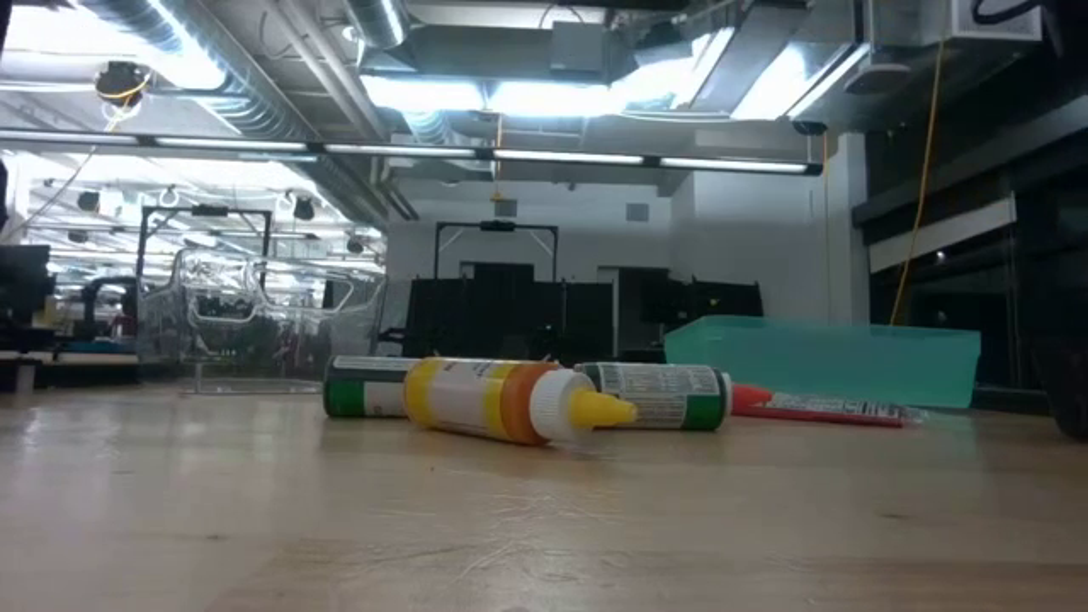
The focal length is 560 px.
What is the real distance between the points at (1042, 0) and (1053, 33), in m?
0.02
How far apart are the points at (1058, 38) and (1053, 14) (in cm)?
1.3
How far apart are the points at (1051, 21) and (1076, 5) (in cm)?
1.7
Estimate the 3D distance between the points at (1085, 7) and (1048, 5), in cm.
1.6
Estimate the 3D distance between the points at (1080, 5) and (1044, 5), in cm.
2.5
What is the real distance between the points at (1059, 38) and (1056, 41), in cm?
0.3
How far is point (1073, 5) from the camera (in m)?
0.28
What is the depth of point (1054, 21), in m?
0.29
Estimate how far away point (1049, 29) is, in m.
0.30
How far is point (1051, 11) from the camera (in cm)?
28.5
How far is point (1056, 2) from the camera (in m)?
0.29
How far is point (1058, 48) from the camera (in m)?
0.31
